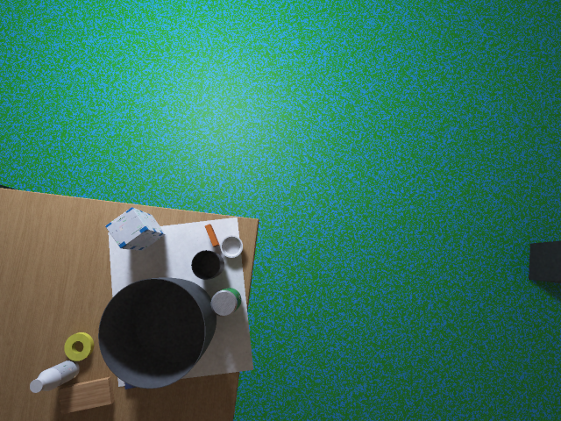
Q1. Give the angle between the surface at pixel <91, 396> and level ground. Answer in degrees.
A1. 0

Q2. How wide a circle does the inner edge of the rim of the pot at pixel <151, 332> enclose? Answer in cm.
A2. 23.8

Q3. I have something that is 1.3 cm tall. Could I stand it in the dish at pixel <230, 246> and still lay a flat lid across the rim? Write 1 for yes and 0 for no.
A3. 1

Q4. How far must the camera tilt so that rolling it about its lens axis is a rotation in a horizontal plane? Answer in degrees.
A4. 8

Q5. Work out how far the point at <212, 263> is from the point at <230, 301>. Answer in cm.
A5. 16.6

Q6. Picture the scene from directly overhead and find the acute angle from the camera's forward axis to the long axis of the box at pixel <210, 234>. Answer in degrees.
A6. 23

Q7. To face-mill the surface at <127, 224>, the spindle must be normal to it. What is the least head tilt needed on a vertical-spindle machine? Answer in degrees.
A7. 0

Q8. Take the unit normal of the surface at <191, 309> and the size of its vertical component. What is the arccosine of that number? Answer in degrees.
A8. 0

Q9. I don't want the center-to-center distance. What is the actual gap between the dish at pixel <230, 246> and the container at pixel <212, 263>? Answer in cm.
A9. 0.9

